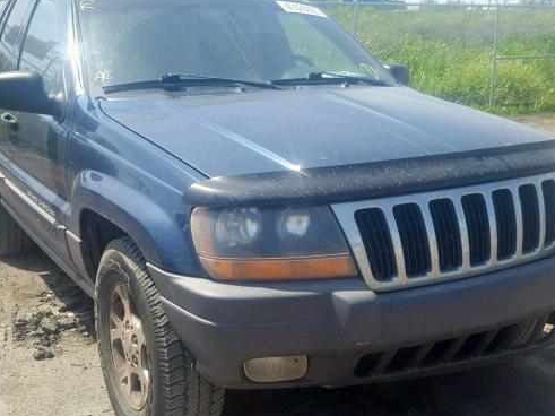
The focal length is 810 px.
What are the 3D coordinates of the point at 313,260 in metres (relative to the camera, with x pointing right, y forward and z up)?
(0.12, 2.67, -0.17)

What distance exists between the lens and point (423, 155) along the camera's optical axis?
9.69ft

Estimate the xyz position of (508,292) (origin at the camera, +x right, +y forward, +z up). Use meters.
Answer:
(0.82, 2.86, -0.30)

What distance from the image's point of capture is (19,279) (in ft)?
17.9

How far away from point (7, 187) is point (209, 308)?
2781 mm

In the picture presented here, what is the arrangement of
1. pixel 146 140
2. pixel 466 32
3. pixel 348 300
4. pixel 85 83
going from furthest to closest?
pixel 466 32, pixel 85 83, pixel 146 140, pixel 348 300

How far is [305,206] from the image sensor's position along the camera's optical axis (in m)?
2.68

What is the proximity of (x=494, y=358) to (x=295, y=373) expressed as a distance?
80 cm

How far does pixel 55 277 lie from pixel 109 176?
94.7 inches

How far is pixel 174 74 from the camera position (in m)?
3.94

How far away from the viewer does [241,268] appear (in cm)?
267

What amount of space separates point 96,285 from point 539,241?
181cm

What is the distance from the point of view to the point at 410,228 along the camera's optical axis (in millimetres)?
2782

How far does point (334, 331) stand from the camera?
2.64 metres

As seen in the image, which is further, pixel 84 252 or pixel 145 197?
pixel 84 252

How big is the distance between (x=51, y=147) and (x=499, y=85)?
12290 millimetres

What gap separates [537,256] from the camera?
304 centimetres

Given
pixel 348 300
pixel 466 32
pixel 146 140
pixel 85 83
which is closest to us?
pixel 348 300

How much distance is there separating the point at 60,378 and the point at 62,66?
1.54 m

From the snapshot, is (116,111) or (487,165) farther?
(116,111)

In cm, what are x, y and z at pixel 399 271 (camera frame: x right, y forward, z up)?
(41, 273, -22)

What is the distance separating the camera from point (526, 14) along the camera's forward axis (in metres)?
23.5
